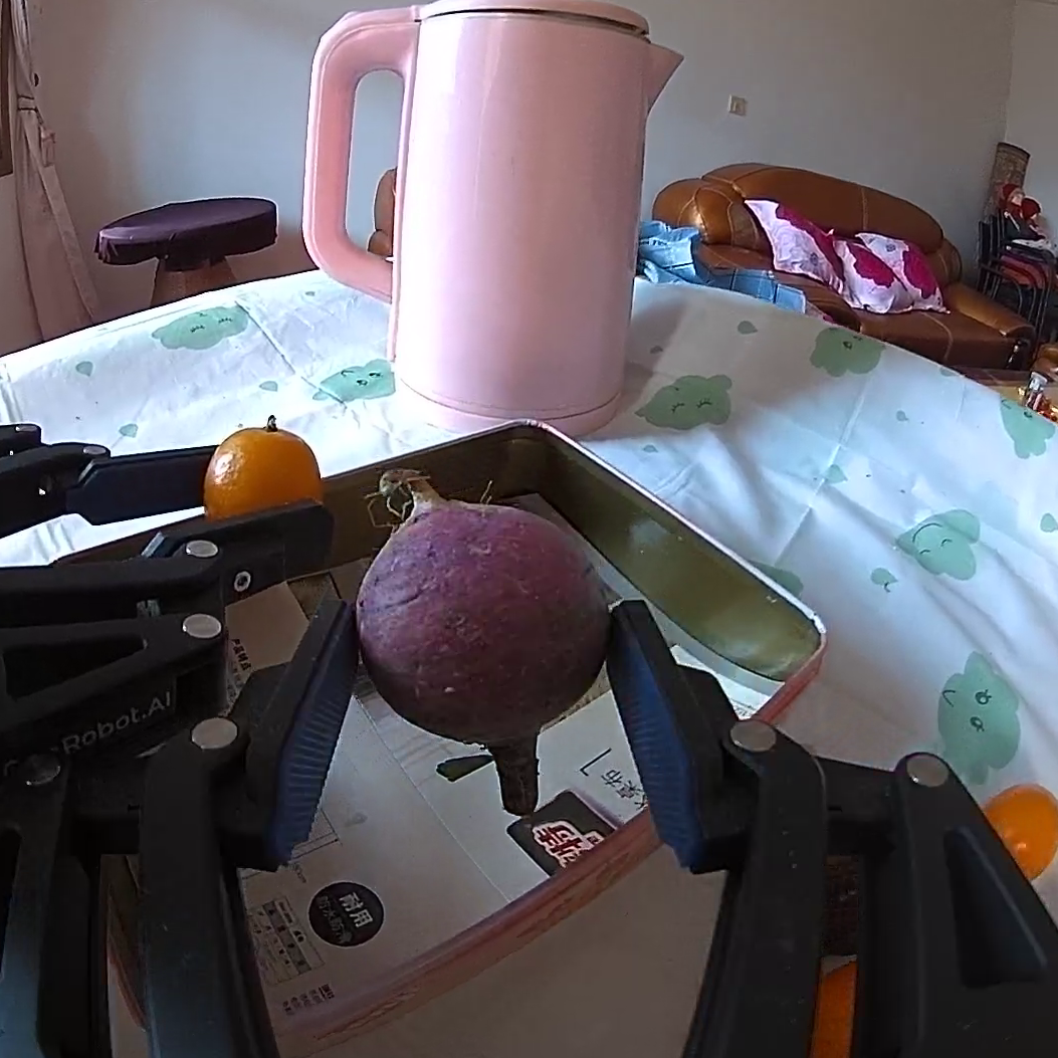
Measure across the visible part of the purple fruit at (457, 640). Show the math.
True size ≈ 4.4 cm
Opposite edges: (356, 606), (589, 686)
Apparent size = √((589 − 356)² + (686 − 606)²) = 246 px
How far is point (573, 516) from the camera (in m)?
0.250
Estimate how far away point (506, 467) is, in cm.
25.5
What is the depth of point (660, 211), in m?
2.408
